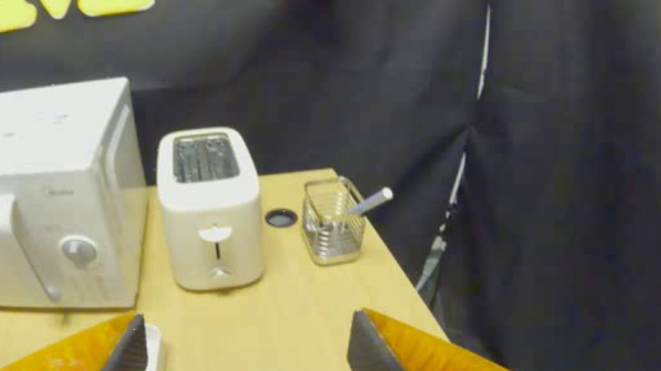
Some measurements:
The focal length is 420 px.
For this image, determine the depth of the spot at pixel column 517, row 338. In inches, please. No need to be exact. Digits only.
33
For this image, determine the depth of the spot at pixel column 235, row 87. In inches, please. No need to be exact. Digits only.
31
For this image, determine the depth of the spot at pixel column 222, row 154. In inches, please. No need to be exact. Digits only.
22
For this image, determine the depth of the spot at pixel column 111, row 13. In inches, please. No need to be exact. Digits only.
25
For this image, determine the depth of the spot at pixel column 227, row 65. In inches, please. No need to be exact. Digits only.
30
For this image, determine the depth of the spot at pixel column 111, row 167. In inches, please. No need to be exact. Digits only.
16
